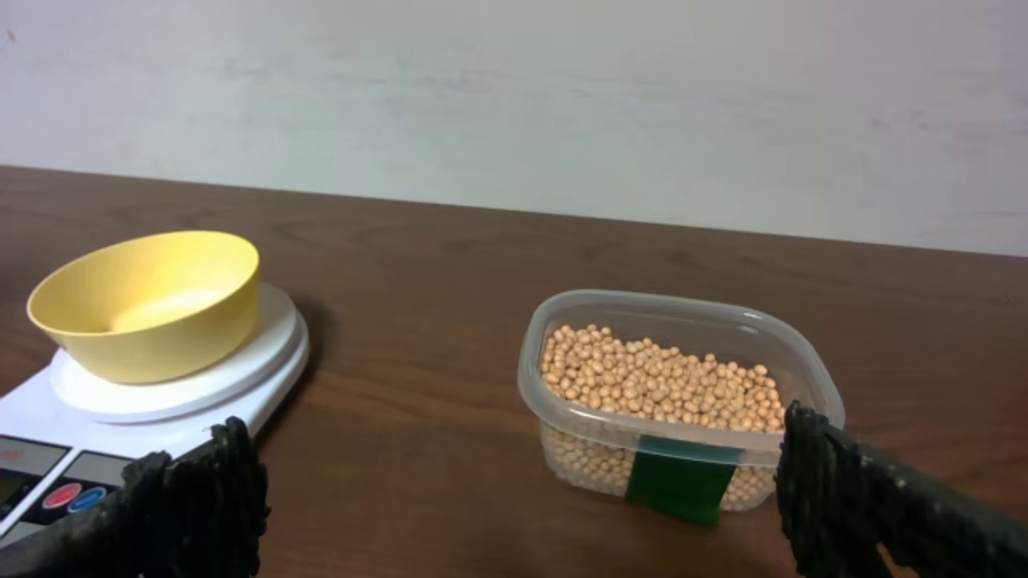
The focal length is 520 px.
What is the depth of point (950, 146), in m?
0.521
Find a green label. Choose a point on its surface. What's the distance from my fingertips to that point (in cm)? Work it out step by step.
Where the fingertips would meet: at (507, 477), depth ≈ 9.5 cm
Green label: at (677, 484), depth ≈ 25.8 cm
Forward = object depth - fingertip depth = 25.8 - 9.5 = 16.3 cm
Right of the fingertips ≈ 8.4 cm
Down from the fingertips ≈ 6.3 cm
Total distance = √(forward² + right² + down²) = √(16.3² + 8.4² + 6.3²) = 19.4 cm
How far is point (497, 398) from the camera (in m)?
0.350
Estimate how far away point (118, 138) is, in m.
0.650
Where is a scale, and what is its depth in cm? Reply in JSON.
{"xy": [84, 424], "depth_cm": 29.2}
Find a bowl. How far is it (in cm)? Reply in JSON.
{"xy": [145, 307], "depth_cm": 34.5}
